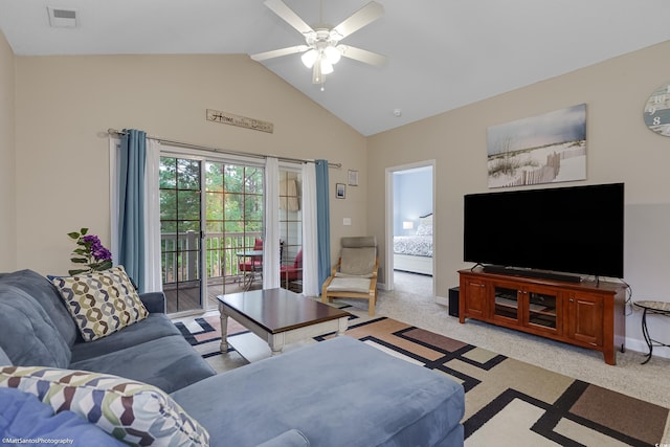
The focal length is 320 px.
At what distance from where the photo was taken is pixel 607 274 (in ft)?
8.89

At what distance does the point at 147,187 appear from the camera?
350 centimetres

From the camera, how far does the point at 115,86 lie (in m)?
3.36

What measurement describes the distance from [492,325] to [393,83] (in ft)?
10.4

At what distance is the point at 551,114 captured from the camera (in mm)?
3375

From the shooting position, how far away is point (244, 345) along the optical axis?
9.12 ft

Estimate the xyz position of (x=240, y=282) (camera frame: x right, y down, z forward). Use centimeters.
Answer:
(-146, 90, 487)

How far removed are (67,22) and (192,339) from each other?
116 inches

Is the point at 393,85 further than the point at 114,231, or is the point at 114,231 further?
the point at 393,85

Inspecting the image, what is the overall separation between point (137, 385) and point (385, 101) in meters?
4.49

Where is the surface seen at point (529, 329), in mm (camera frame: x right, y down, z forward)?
(1897, 1033, 3086)

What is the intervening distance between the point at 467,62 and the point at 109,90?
384 cm

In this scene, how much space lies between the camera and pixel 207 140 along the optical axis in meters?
3.97

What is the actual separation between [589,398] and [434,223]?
2695 mm

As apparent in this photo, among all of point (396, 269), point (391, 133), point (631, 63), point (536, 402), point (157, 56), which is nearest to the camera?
point (536, 402)

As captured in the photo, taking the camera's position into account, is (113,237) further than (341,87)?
No

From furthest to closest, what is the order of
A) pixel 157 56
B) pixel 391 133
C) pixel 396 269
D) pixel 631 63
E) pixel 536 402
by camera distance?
pixel 396 269, pixel 391 133, pixel 157 56, pixel 631 63, pixel 536 402

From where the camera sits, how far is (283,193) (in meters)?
4.82

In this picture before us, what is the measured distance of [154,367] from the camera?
157 centimetres

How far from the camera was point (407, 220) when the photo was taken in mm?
9352

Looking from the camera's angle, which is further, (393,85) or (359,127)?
(359,127)

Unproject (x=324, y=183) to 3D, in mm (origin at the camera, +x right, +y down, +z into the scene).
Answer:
(-174, -629, 4992)

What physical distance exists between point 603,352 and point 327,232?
348cm
